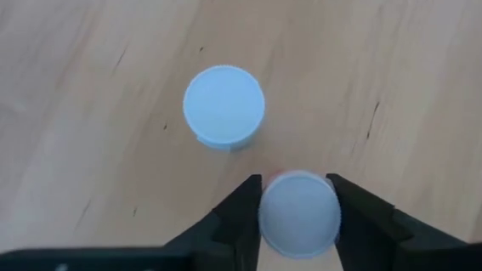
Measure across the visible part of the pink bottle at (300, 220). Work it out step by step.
Physical size ~ 2.7 cm
Endpoints: (300, 170), (300, 258)
Size in pixels = 258 - 170 = 88 px
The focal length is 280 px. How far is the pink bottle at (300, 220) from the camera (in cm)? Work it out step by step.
Depth = focal length * physical size / size in pixels = 280 * 2.7 / 88 = 8.6 cm
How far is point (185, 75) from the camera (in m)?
0.15
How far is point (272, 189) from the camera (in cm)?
8.4
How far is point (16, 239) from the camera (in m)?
0.14
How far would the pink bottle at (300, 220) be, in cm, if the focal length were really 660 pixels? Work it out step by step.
Depth = focal length * physical size / size in pixels = 660 * 2.7 / 88 = 20.3 cm
